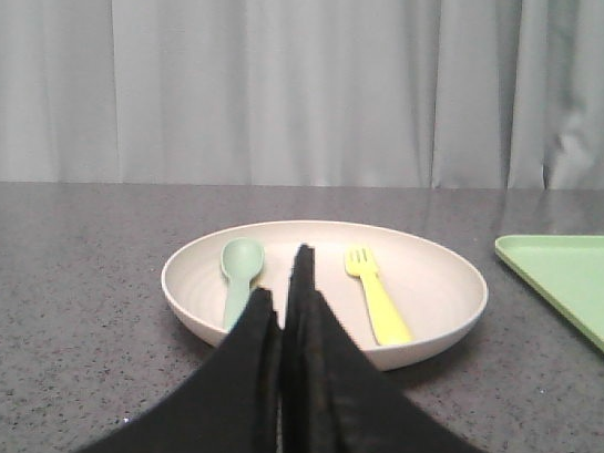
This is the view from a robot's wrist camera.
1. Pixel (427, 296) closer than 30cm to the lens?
nope
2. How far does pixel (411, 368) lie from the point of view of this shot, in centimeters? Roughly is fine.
Depth: 33cm.
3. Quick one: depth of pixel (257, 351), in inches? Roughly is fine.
Close to 3in.
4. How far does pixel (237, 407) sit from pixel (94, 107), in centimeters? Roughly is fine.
Estimated: 73cm.
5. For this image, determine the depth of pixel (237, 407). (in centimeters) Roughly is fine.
7cm.
